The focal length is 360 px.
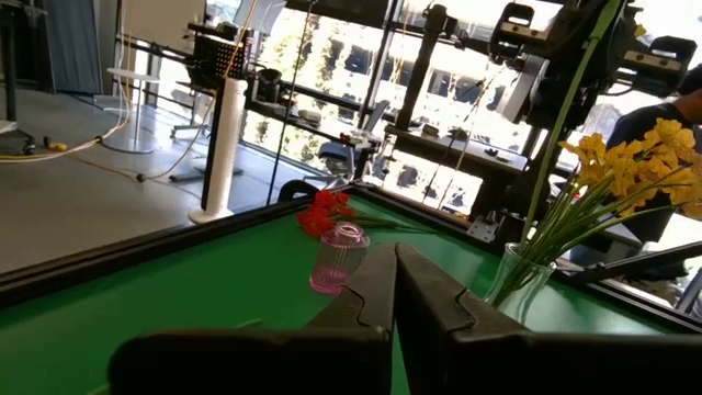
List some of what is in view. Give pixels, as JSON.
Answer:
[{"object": "clear vase", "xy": [516, 282]}]

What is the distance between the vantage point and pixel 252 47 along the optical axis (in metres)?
2.254

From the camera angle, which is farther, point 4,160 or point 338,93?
point 338,93

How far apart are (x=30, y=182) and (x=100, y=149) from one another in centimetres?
81.7

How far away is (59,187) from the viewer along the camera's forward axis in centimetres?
215.8

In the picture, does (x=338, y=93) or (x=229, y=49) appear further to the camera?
(x=338, y=93)

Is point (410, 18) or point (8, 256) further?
point (410, 18)

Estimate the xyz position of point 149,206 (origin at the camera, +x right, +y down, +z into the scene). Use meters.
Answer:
(-1.299, 0.036, 2.241)

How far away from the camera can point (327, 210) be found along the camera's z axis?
0.604 m

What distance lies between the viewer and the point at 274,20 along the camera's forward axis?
350.7 centimetres

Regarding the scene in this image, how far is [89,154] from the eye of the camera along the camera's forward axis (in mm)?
2731

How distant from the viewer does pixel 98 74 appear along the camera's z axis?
399.4 centimetres

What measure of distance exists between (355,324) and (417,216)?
0.744 m

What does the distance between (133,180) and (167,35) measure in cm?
187.5

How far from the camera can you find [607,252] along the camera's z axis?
94.8cm

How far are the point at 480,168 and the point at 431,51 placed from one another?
39.6 centimetres

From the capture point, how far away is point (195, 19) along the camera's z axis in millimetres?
3463

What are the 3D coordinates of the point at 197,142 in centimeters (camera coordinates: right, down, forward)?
(-159.4, -60.1, 360.8)
